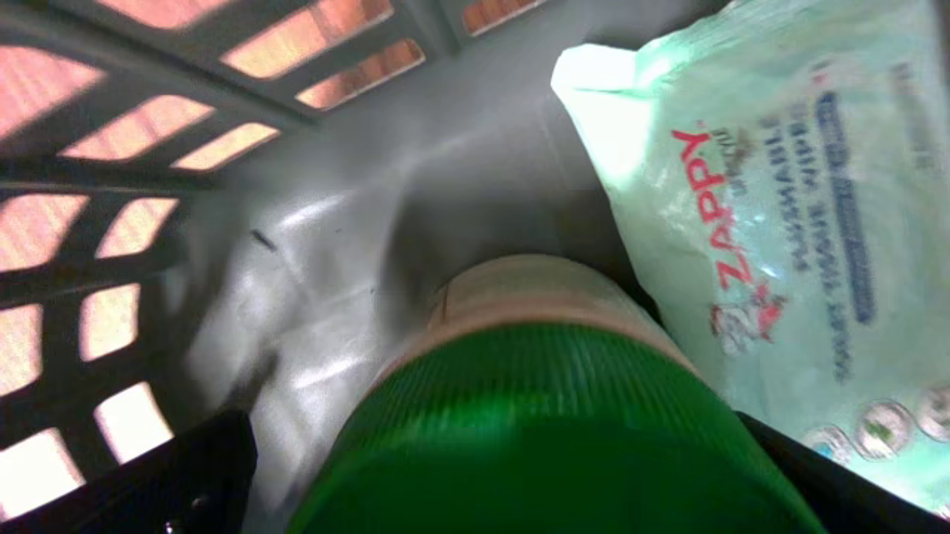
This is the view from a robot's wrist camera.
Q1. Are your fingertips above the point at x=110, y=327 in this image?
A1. No

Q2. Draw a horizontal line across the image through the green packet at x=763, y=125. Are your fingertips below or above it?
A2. Below

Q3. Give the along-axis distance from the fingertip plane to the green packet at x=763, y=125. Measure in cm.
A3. Approximately 2.8 cm

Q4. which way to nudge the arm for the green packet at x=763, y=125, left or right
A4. Right

